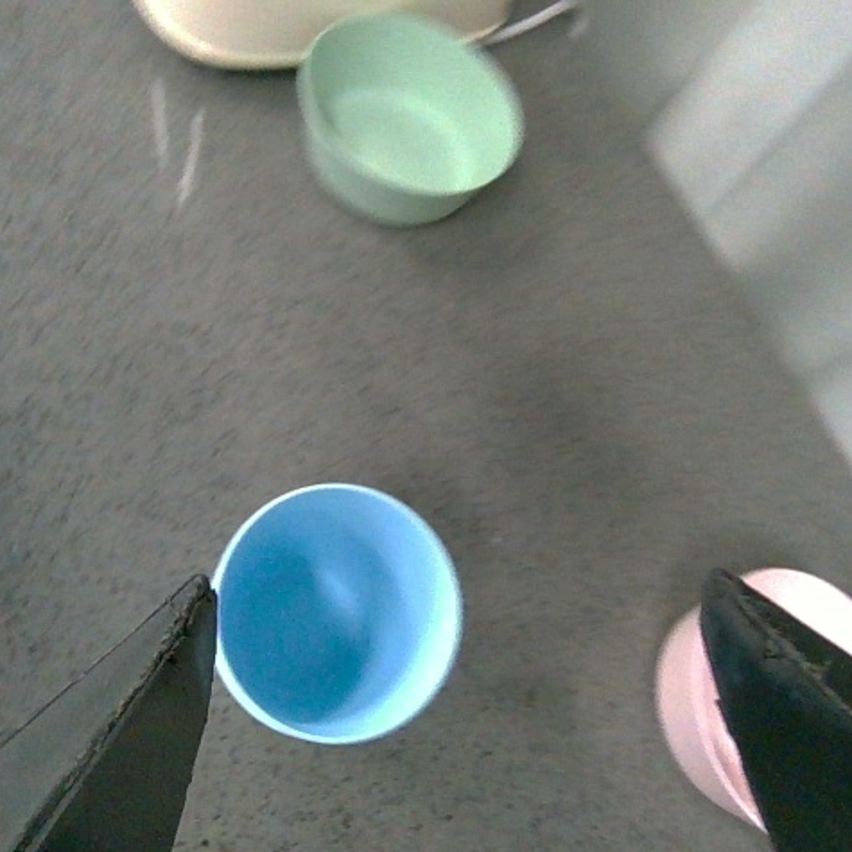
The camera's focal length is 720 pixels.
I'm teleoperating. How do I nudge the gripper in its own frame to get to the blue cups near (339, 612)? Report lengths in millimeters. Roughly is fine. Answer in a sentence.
The hand-frame displacement from the fingertips to the blue cups near (339, 612) is 33 millimetres to the left, 149 millimetres down and 149 millimetres forward.

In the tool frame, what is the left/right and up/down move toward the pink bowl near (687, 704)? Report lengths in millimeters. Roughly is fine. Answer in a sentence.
Aligning the claw with the pink bowl near (687, 704) in the gripper's own frame takes 120 millimetres to the right and 194 millimetres down.

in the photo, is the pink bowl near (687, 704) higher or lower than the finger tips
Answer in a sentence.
In the photo, the pink bowl near (687, 704) appears lower than the finger tips.

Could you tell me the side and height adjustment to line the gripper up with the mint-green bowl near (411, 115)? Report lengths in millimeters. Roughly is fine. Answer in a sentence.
2 millimetres to the left and 20 millimetres up should do it.

